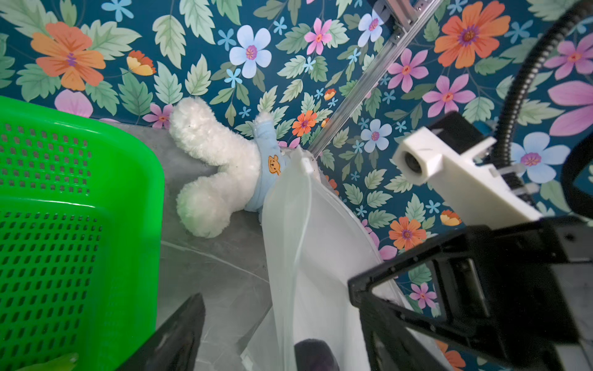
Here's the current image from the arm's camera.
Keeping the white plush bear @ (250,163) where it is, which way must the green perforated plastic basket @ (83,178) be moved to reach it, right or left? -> right
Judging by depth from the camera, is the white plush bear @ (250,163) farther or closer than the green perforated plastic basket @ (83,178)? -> farther
